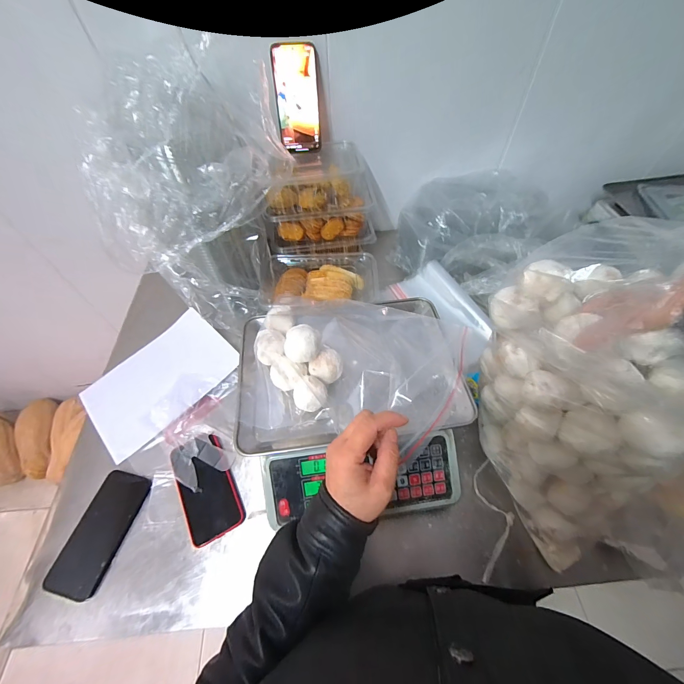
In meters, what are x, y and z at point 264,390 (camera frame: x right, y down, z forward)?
(-0.111, 0.070, 0.453)

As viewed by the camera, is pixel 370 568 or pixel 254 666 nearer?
pixel 254 666

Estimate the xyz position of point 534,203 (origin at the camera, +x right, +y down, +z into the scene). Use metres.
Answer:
(0.439, -0.316, 0.724)

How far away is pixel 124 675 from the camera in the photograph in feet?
3.058

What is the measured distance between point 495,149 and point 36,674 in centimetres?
187.5

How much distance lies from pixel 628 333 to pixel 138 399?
711 millimetres

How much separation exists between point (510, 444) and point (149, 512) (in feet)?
1.787

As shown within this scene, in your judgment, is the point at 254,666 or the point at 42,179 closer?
the point at 254,666

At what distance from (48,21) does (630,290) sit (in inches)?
50.44

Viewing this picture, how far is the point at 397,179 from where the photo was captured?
2.731ft

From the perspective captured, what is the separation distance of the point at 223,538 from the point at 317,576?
0.907 ft

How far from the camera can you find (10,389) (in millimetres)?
1268

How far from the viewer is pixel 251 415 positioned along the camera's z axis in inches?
17.36

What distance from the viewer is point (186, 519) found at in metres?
0.472

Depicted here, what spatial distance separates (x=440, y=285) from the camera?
0.701 metres

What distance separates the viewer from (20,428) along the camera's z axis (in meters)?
1.221

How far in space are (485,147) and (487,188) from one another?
0.291 feet

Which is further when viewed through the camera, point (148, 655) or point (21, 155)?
point (148, 655)

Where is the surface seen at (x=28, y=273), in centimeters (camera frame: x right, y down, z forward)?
(-111.6, -24.4, 112.7)

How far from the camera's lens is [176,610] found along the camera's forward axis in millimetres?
422

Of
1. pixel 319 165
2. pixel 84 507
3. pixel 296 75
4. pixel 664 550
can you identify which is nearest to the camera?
pixel 664 550

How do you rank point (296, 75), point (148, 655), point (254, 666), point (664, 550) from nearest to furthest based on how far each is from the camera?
point (254, 666)
point (664, 550)
point (296, 75)
point (148, 655)

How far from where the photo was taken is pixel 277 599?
0.263m
